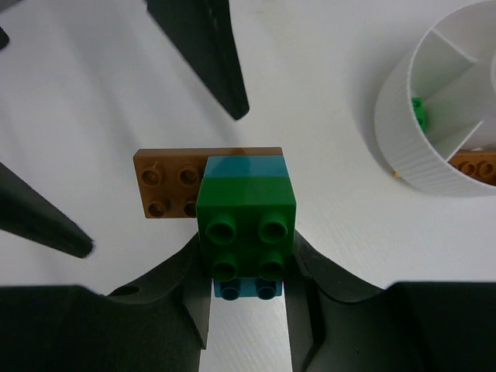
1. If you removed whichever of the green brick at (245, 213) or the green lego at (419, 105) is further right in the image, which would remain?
The green brick.
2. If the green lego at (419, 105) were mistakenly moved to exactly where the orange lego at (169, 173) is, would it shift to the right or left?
Left.
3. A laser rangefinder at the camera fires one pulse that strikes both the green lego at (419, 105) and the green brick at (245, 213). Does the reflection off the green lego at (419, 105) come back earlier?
No.
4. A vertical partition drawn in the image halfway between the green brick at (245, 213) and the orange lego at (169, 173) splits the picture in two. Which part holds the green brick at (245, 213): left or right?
Right.
